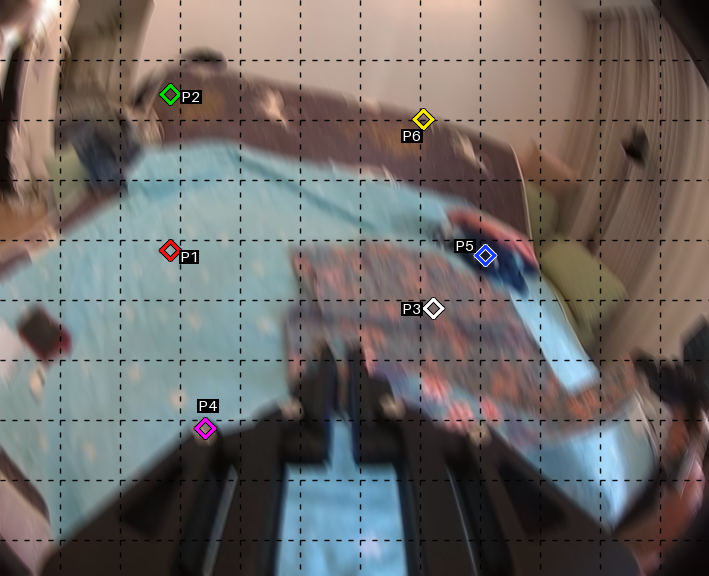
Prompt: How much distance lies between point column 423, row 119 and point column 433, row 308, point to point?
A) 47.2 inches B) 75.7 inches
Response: A

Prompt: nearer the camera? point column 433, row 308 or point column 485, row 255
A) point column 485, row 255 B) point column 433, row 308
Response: B

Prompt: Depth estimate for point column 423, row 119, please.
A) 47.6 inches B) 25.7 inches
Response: A

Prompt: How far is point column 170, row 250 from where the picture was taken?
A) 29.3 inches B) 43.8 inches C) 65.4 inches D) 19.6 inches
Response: D

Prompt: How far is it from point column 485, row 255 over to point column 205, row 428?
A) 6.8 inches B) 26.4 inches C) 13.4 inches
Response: B

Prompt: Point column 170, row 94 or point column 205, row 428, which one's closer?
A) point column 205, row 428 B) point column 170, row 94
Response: A

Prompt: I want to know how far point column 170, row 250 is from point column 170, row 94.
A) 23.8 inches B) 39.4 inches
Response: B

